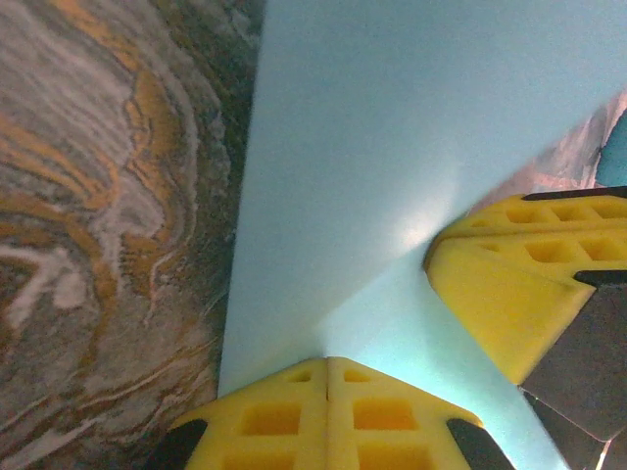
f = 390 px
camera range to point x=217, y=339 (cm) = 6.6
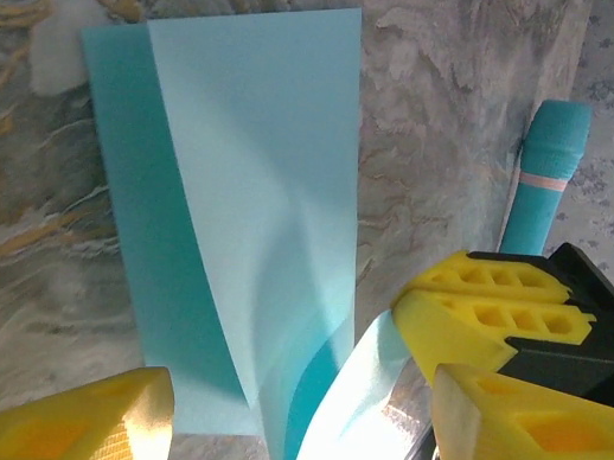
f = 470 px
camera range to point x=138, y=200 (cm) = 10.0
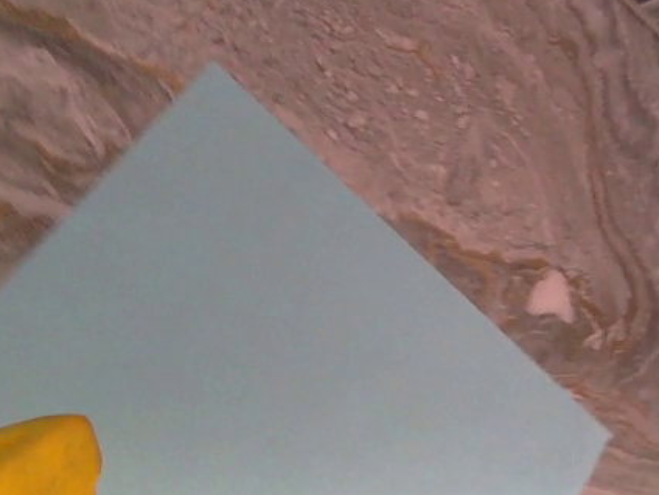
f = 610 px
camera range to point x=177, y=467 (cm) = 17.3
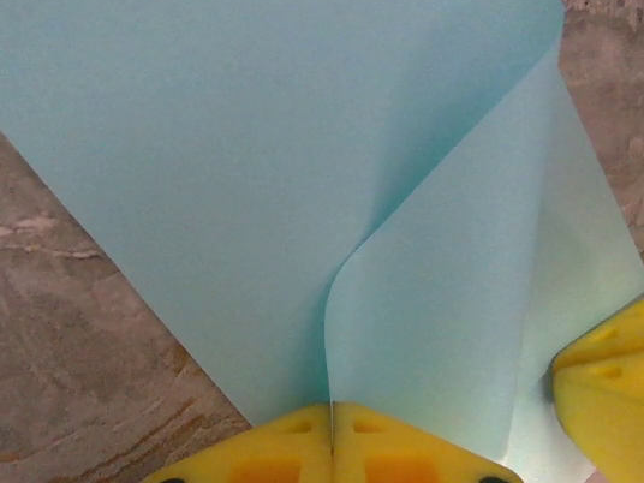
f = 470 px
camera range to point x=606, y=215 (cm) = 11.5
